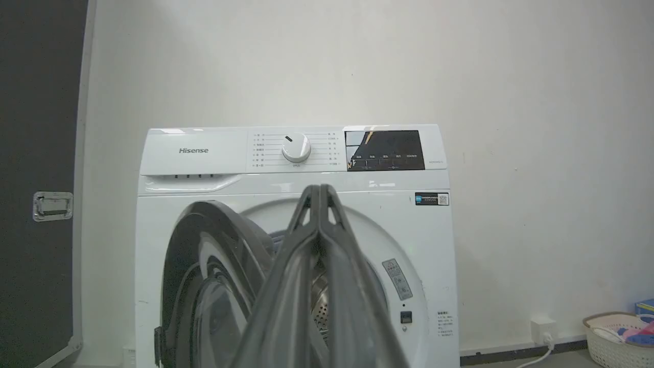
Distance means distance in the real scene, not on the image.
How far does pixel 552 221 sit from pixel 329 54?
117.7 cm

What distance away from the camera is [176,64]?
100.2 cm

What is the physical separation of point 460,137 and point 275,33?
0.885 m

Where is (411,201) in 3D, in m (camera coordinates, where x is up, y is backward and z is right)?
(-0.045, -0.476, 0.164)

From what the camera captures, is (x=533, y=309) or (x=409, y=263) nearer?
(x=409, y=263)

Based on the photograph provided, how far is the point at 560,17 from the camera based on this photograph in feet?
3.545

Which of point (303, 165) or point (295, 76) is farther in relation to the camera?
point (295, 76)

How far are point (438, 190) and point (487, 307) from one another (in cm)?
85.0

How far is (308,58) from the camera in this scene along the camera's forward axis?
1.026m

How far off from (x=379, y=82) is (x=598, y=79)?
3.402 ft

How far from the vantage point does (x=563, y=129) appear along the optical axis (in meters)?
1.048

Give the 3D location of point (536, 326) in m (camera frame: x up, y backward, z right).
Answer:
(-0.613, -0.982, 0.876)

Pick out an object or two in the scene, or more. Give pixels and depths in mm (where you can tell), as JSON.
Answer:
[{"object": "door", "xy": [214, 266]}, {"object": "machine", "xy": [194, 151], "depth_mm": 477}]

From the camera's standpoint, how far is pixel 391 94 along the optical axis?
1.031 metres

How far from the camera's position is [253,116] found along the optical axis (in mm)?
1003

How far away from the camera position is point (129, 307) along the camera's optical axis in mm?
940

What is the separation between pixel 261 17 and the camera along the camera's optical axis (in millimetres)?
1028
